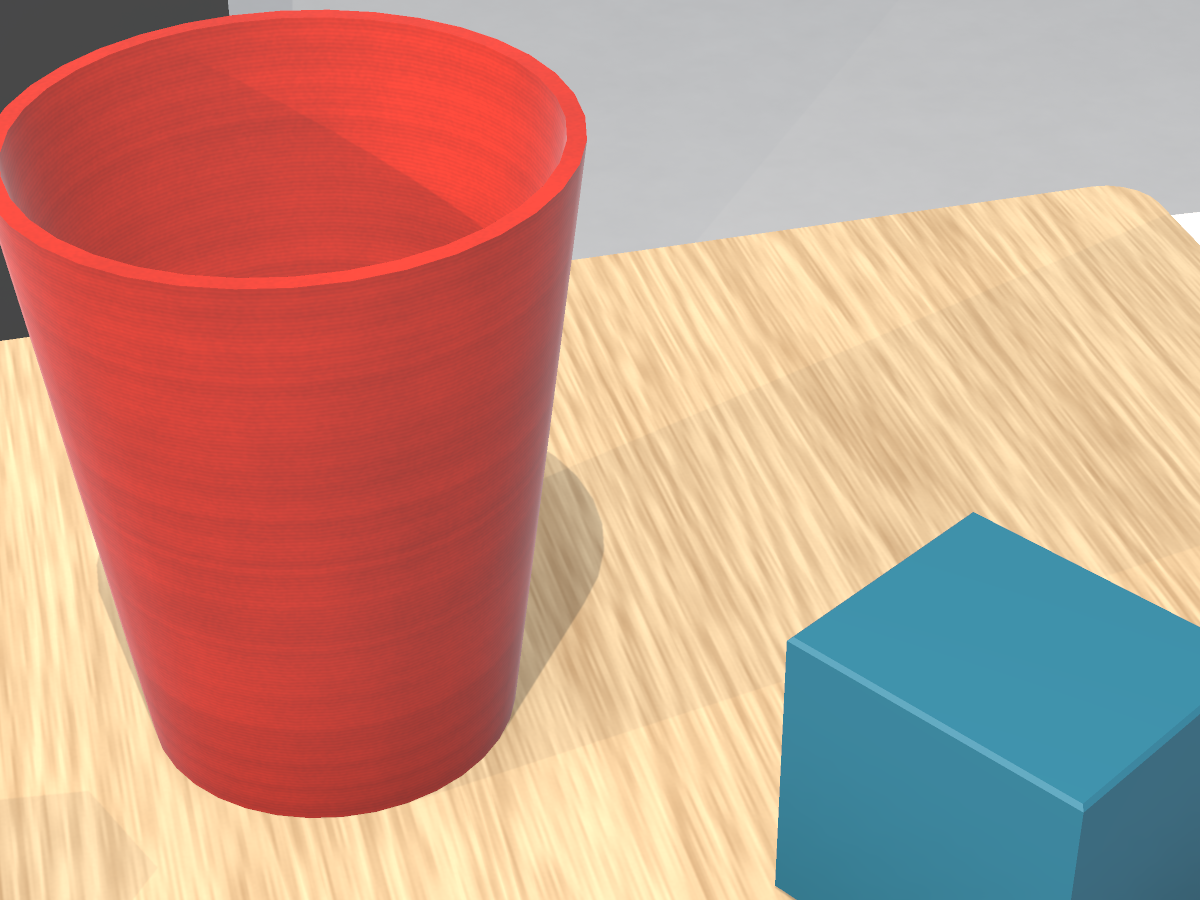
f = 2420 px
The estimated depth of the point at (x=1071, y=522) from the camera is 18.3 in.
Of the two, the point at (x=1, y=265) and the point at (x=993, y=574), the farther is the point at (x=1, y=265).
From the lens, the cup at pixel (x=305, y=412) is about 13.4 in away.
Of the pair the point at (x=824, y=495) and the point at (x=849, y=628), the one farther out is the point at (x=824, y=495).
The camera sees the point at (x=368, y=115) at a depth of 15.9 in.
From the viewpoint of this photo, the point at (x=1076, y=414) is 19.5 in away.
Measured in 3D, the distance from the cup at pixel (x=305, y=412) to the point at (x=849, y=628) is 3.4 in.
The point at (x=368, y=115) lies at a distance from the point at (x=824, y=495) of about 4.9 in.
